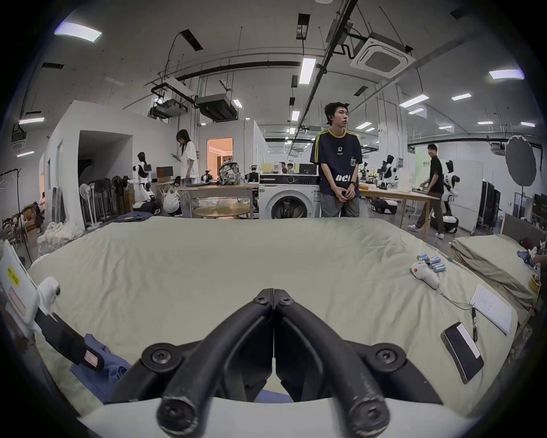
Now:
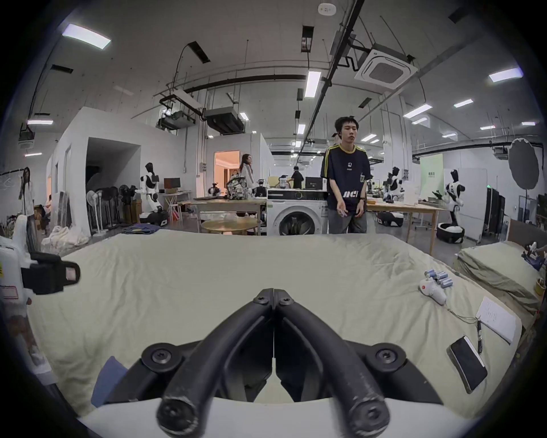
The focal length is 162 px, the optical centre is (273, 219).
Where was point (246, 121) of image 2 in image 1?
[239, 108]
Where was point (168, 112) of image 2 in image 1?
[160, 101]
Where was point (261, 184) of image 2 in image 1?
[254, 170]
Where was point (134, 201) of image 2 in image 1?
[126, 192]
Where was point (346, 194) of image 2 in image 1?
[338, 178]
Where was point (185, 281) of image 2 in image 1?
[176, 264]
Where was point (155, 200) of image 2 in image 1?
[147, 189]
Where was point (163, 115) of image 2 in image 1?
[155, 103]
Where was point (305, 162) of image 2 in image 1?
[300, 149]
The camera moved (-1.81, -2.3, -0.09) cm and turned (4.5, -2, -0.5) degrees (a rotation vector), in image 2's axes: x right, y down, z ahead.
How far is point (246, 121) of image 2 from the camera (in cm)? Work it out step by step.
Match in image 1: (239, 108)
Lens distortion: too large to triangulate
Depth by eye ≈ 755.2 cm
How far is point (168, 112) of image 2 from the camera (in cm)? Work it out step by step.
Match in image 1: (160, 101)
Lens distortion: too large to triangulate
Depth by eye ≈ 412.2 cm
